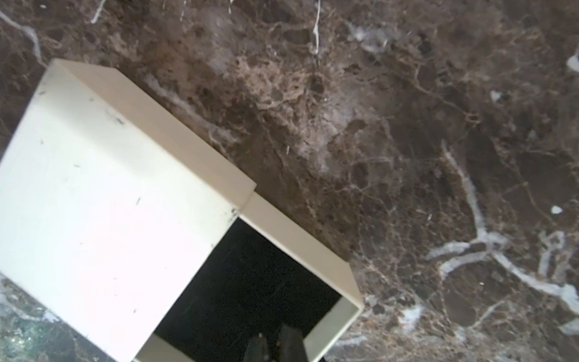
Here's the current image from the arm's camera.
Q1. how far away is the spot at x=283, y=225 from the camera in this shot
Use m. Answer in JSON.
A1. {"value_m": 0.132}

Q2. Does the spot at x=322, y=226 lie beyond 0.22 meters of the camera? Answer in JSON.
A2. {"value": false}

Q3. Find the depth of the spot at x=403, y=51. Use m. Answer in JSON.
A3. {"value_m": 0.131}

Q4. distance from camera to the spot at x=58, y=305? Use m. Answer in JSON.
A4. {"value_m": 0.118}

